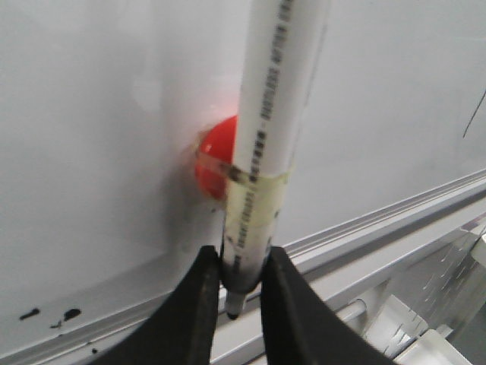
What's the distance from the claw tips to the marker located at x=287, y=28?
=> 8 centimetres.
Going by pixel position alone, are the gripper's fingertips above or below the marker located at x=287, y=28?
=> Below.
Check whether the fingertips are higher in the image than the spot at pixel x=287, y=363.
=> Yes.
